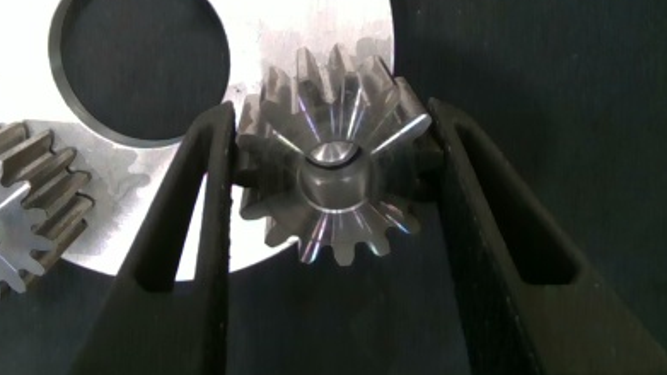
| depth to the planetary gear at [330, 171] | 0.105 metres |
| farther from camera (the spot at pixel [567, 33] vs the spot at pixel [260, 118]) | the spot at pixel [567, 33] |
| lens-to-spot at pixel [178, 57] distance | 0.150 metres |
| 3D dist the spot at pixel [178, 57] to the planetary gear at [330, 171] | 0.070 metres |
